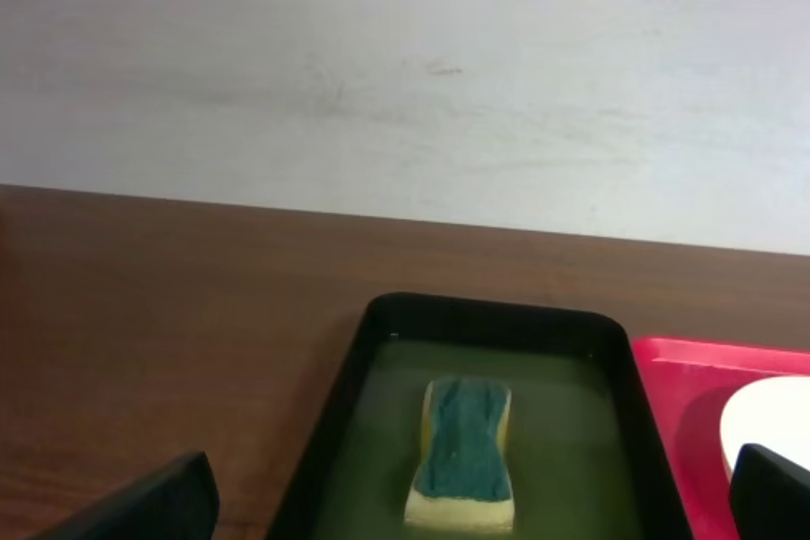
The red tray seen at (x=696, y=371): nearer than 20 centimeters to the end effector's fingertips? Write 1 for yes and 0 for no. 0
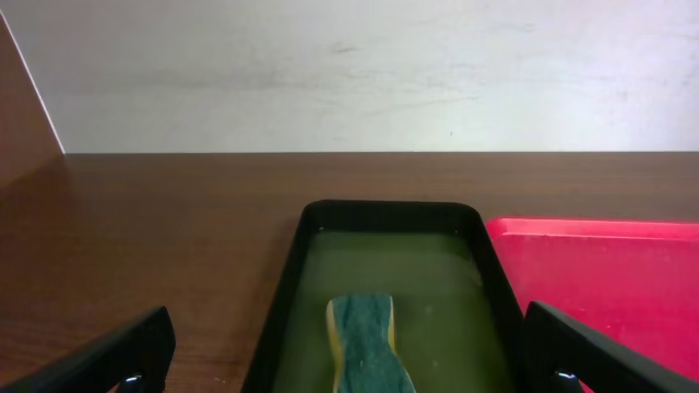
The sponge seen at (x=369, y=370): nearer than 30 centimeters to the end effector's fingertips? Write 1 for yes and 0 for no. 1
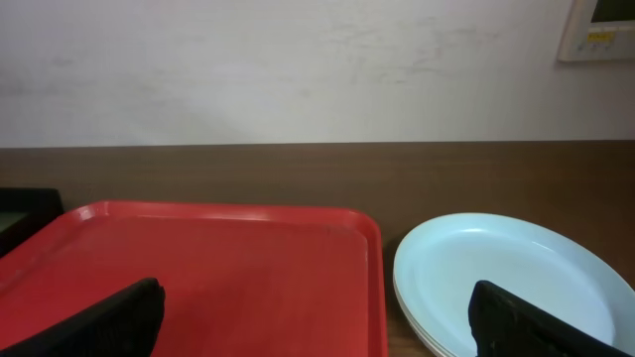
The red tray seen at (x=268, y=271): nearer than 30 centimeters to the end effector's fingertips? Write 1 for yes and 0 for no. 1
